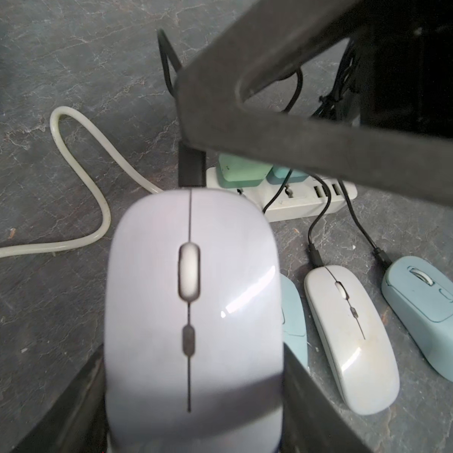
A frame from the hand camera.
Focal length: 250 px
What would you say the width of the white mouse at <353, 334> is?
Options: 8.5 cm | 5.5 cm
5.5 cm

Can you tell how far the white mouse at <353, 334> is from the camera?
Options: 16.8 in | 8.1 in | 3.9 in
8.1 in

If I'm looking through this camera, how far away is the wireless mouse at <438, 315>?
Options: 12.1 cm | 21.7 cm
21.7 cm

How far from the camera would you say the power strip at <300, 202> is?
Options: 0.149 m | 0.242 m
0.242 m

